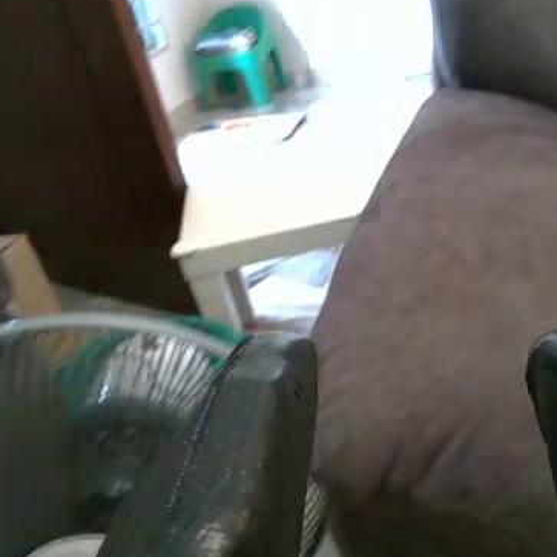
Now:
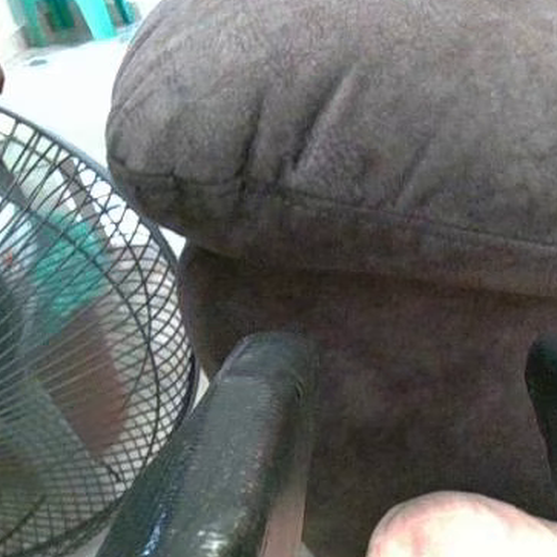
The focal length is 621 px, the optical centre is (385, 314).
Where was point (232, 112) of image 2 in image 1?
[380, 451]
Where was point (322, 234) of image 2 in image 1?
[431, 523]
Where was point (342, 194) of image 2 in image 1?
[447, 507]
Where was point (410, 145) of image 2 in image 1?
[496, 485]
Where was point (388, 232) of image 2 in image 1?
[477, 531]
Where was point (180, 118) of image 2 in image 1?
[346, 447]
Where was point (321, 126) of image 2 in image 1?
[437, 466]
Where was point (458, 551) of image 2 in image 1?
out of view
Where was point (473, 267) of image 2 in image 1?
out of view
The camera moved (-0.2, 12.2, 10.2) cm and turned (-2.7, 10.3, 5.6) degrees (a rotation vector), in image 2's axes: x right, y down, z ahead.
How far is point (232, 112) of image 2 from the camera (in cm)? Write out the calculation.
In image 1: (380, 451)
Lens distortion: small
Without the rotation = (380, 451) rotated by (2.7, -10.3, -5.6) degrees = (280, 428)
Parallax in y = 428 - 112 = 316 px
Pixels from centre = 428 - 314 = 114 px
Depth = (focal length * move down - pixels from centre * move ahead) / parallax = (621 * 12.2 - 114 * 10.2) / 316 = (7576.2 - 1162.8) / 316 = 6413.4 / 316 = 20.3 cm
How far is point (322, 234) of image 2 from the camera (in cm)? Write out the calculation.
In image 1: (431, 523)
Lens distortion: small
Without the rotation = (431, 523) rotated by (2.7, -10.3, -5.6) degrees = (338, 491)
Parallax in y = 491 - 234 = 257 px
Pixels from centre = 491 - 314 = 177 px
Depth = (focal length * move down - pixels from centre * move ahead) / parallax = (621 * 12.2 - 177 * 10.2) / 257 = (7576.2 - 1805.4) / 257 = 5770.8 / 257 = 22.5 cm
